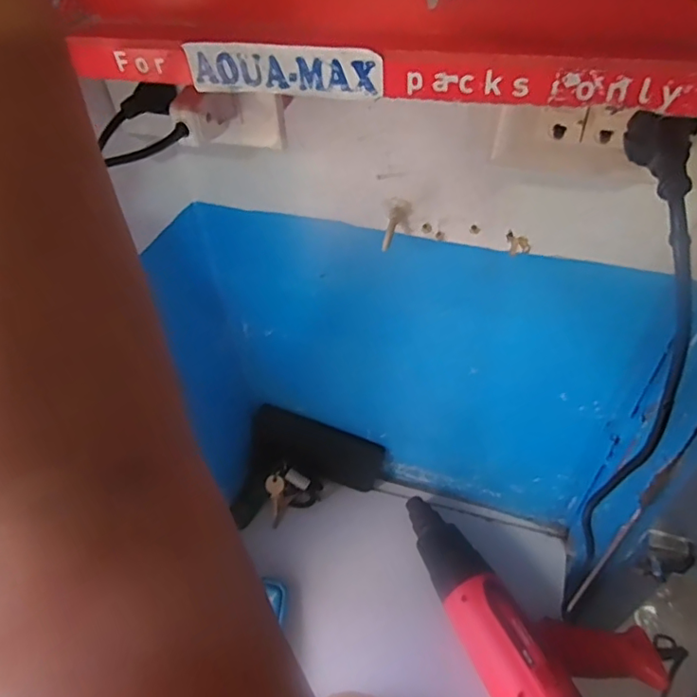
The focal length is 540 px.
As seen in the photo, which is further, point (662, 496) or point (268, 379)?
point (268, 379)

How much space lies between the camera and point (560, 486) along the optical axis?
0.599m

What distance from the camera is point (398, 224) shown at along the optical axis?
423mm

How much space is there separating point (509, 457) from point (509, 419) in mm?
65

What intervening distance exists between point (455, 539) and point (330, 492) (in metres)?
0.172

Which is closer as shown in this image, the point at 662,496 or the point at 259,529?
the point at 662,496

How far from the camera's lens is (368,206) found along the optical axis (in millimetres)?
425

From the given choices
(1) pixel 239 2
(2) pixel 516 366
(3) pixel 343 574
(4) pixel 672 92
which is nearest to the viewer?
(4) pixel 672 92

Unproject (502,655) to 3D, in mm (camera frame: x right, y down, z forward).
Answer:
(144, 287, 504)

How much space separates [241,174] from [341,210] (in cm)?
8.7

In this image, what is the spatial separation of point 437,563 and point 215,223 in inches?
17.00

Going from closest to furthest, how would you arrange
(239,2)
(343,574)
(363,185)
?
1. (239,2)
2. (363,185)
3. (343,574)

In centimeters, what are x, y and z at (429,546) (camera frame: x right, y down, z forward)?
(9.2, 22.6, 61.3)

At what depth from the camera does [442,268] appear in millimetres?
444

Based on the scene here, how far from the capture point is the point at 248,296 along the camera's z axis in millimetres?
547

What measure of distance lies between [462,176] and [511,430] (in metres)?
0.297

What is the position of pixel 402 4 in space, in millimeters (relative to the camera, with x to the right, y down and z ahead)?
(21, -137, 214)

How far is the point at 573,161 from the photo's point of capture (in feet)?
0.985

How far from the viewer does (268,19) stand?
0.233 metres

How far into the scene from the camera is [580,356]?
47.1 cm

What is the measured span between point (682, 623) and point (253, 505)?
51.0 centimetres

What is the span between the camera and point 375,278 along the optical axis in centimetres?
48.1
